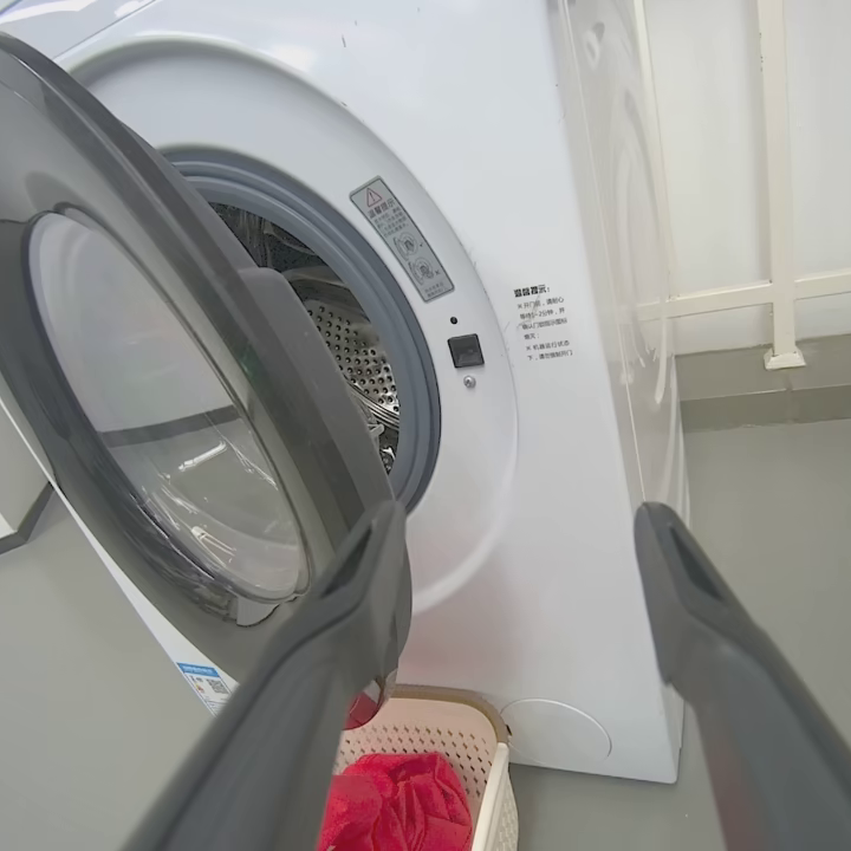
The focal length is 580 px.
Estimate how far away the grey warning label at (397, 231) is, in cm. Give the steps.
True span ≈ 7.9 cm
Edges: (364, 185), (443, 294)
Apparent span = √((443 − 364)² + (294 − 185)²) = 135 px
Distance = focal length × true span / apparent span = 580 × 7.9 / 135 = 33.9 cm
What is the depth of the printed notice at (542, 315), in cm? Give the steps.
True span ≈ 4.4 cm
Edges: (538, 285), (549, 360)
Apparent span = √((549 − 538)² + (360 − 285)²) = 76 px
Distance = focal length × true span / apparent span = 580 × 4.4 / 76 = 33.6 cm
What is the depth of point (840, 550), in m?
0.71
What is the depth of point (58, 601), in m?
1.09
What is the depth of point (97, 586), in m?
1.10
